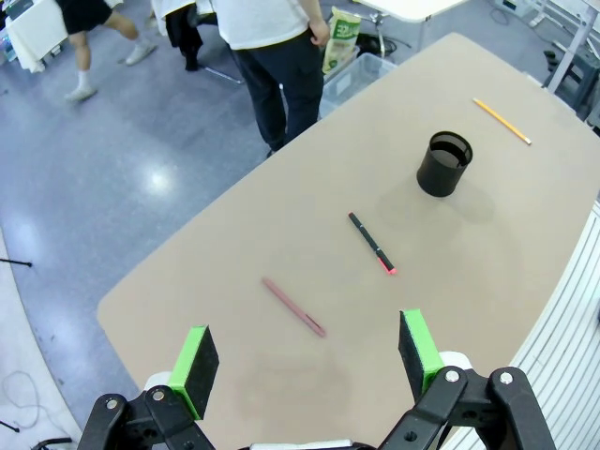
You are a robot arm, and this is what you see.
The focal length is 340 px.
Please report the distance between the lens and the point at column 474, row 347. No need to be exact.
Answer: 20 inches.
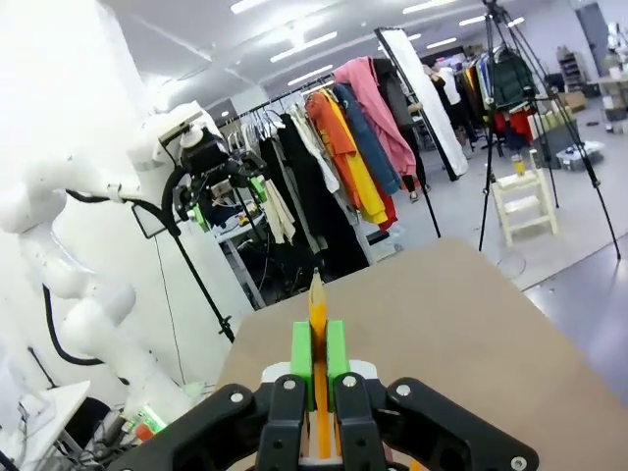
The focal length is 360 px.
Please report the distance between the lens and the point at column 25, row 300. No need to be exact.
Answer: 94 inches.
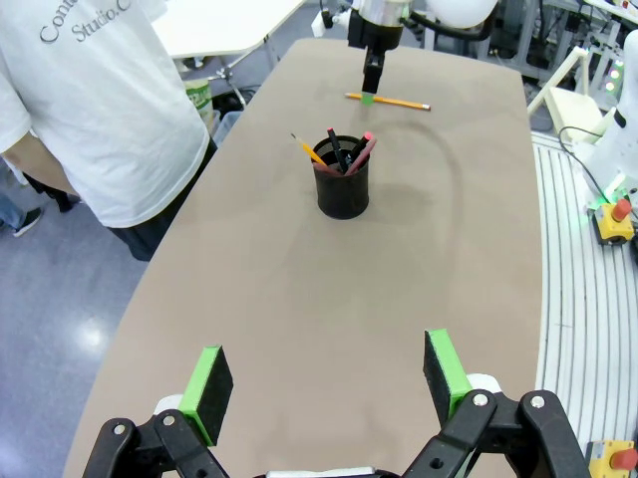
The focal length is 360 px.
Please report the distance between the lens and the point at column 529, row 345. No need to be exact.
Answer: 17 inches.
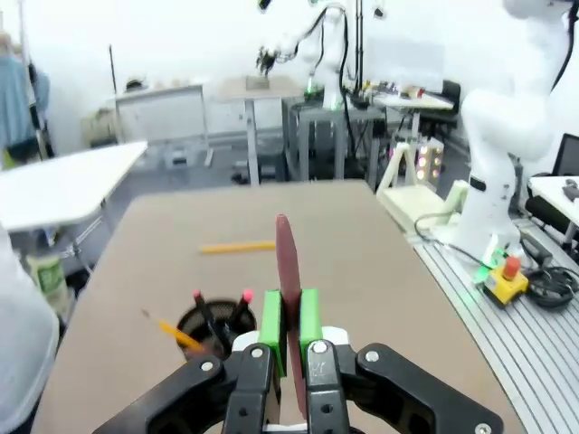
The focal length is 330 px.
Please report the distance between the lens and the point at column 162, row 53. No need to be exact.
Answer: 135 inches.
